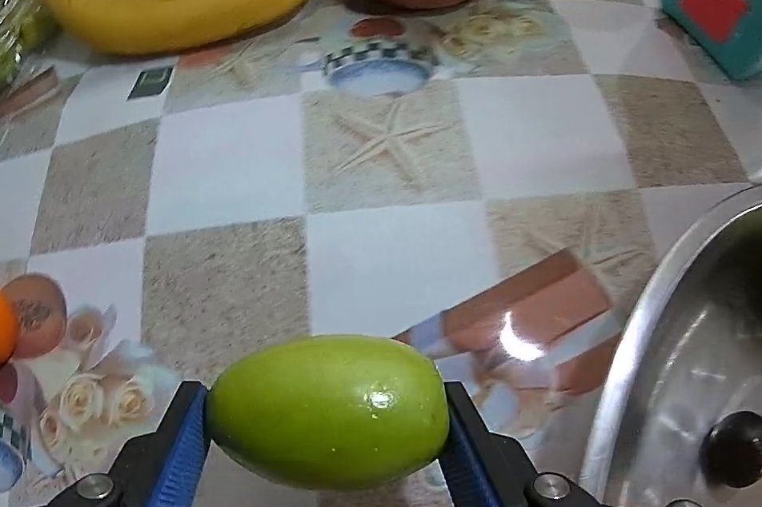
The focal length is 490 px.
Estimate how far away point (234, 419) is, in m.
0.102
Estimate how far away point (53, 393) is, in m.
0.178
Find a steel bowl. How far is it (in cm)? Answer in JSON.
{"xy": [703, 350], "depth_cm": 13.6}
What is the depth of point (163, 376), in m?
0.172
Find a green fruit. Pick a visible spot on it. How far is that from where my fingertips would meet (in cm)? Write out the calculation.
Where the fingertips would meet: pixel (320, 401), depth ≈ 12.9 cm
Green fruit: pixel (334, 411), depth ≈ 9.6 cm
Forward = object depth - fingertip depth = 9.6 - 12.9 = -3.3 cm
Right of the fingertips ≈ 0.3 cm
Down from the fingertips ≈ -0.7 cm
Distance = √(forward² + right² + down²) = √((-3.3)² + 0.3² + (-0.7)²) = 3.4 cm
